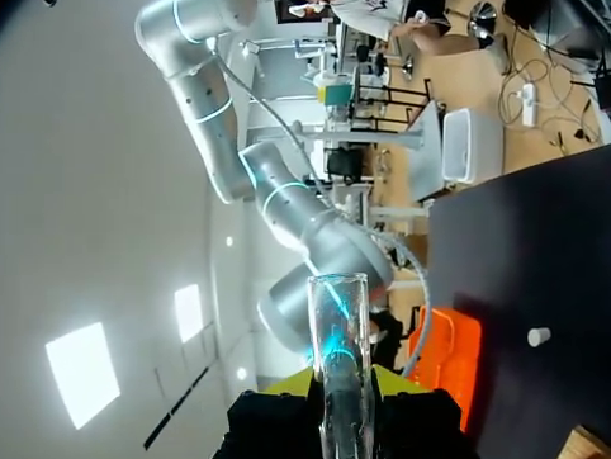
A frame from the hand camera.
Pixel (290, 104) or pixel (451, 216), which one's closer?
pixel (451, 216)
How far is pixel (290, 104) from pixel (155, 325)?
5.11 metres
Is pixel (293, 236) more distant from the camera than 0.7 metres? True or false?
false
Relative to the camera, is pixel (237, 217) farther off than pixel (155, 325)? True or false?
true
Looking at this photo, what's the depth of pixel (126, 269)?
1.91 metres
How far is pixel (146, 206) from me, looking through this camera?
2.29 metres
